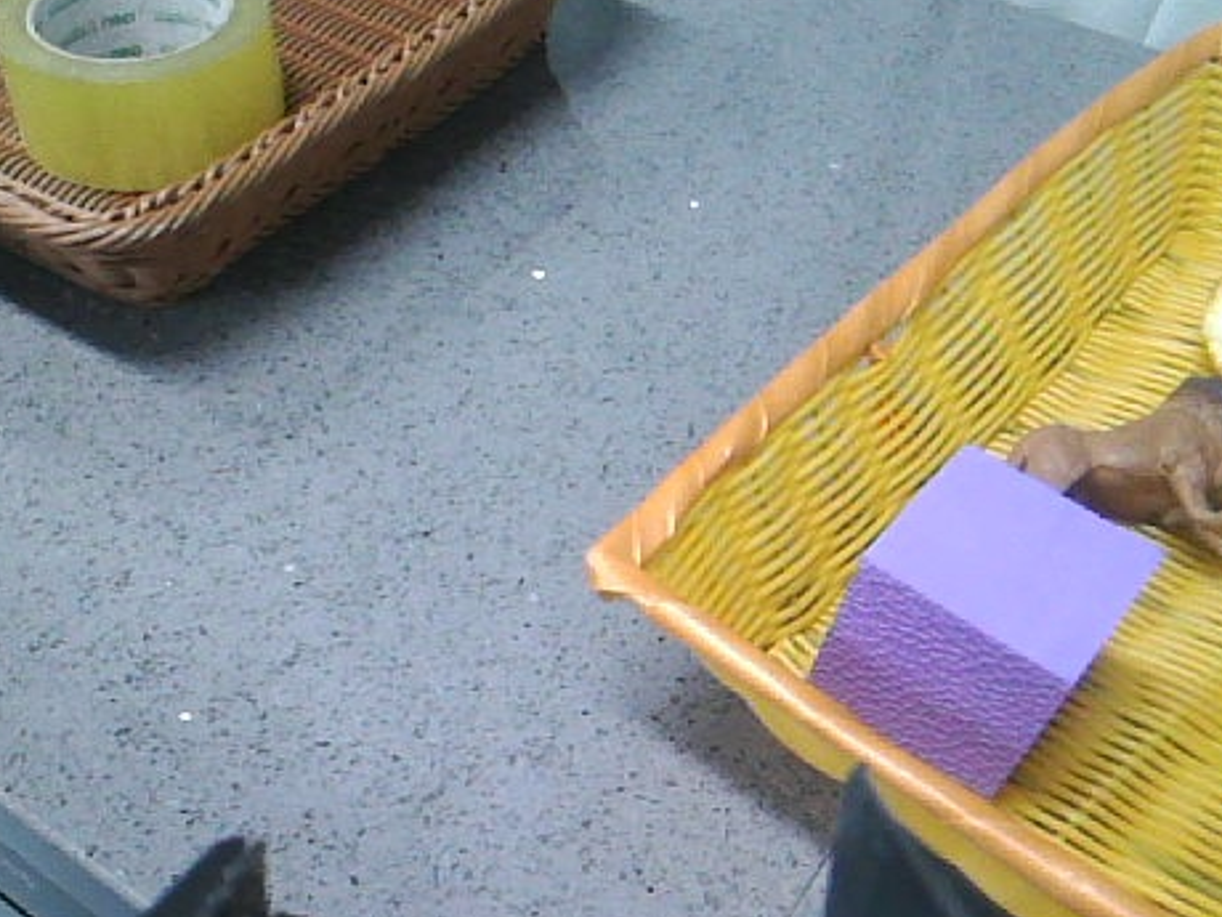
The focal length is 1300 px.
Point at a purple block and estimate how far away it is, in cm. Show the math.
Location: (992, 594)
Edges: (877, 541), (1079, 679)
Span in the image = sqrt((1079 - 877)^2 + (679 - 541)^2) = 245 px
Actual span ≈ 5.8 cm
Distance = focal length * actual span / span in the image = 1300 * 5.8 / 245 = 30.8 cm
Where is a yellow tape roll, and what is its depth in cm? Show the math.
Location: (142, 65)
Edges: (9, 89), (274, 45)
Span in the image = sqrt((274 - 9)^2 + (89 - 45)^2) = 269 px
Actual span ≈ 10.4 cm
Distance = focal length * actual span / span in the image = 1300 * 10.4 / 269 = 50.3 cm
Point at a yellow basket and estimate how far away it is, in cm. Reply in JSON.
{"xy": [1191, 827], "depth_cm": 36.3}
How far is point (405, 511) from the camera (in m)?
0.445
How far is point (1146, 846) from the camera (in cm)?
35.8
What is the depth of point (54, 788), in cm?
37.1
